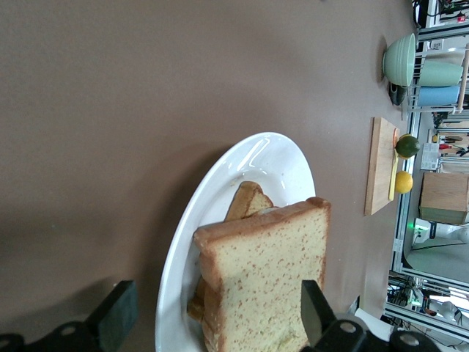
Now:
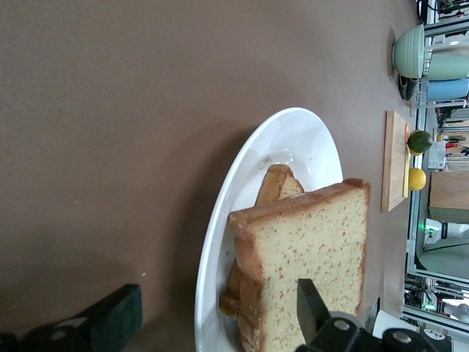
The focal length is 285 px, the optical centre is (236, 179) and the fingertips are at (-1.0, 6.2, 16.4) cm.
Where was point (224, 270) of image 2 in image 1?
[193, 277]
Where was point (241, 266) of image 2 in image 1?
[205, 278]
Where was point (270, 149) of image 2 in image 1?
[241, 168]
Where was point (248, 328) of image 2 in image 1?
[210, 332]
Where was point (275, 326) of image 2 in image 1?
[234, 331]
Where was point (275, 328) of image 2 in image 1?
[234, 332]
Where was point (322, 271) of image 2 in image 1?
[281, 282]
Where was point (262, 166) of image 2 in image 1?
[233, 183]
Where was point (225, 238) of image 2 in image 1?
[192, 251]
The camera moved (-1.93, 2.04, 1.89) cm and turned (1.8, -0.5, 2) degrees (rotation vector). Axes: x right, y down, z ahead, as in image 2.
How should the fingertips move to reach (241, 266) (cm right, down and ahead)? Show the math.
Match in image 1: (205, 278)
Lens distortion: small
Without the rotation = (205, 278) rotated by (-1.8, 0.5, -2) degrees = (211, 289)
Shift in x = 211 - 241 = -30 px
Pixels from centre = 211 - 236 = -25 px
Depth = (focal length * move right - pixels from centre * move ahead) / shift = (285 * (-1.93) - (-25) * 1.89) / (-30) = (-550.05 - (-47.25)) / (-30) = -502.8 / (-30) = 16.8 cm
Right of the camera = (x - centre x) * depth / focal length = (241 - 236) * 16.8 / 285 = 0.3 cm
Down from the camera = (y - centre y) * depth / focal length = (266 - 179) * 16.8 / 285 = 5.1 cm
Offset = (right, down, depth) - fingertips = (0.3, 5.1, 16.8) - (-1.0, 6.2, 16.4) = (1.3, -1.1, 0.4) cm
Is that point where the fingertips would close? yes
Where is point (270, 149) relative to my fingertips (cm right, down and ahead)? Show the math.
Match in image 1: (241, 168)
Lens distortion: small
Without the rotation = (241, 168) rotated by (-1.8, 0.5, -2) degrees = (243, 177)
Shift in y = 177 - 149 = 28 px
Pixels from centre = 177 - 179 = -2 px
Depth = (focal length * move down - pixels from centre * move ahead) / shift = (285 * 2.04 - (-2) * 1.89) / 28 = (581.4 - (-3.78)) / 28 = 585.18 / 28 = 20.9 cm
Right of the camera = (x - centre x) * depth / focal length = (270 - 236) * 20.9 / 285 = 2.5 cm
Down from the camera = (y - centre y) * depth / focal length = (149 - 179) * 20.9 / 285 = -2.2 cm
Offset = (right, down, depth) - fingertips = (2.5, -2.2, 20.9) - (-1.0, 6.2, 16.4) = (3.5, -8.4, 4.5) cm
Is that point where the fingertips would close? no
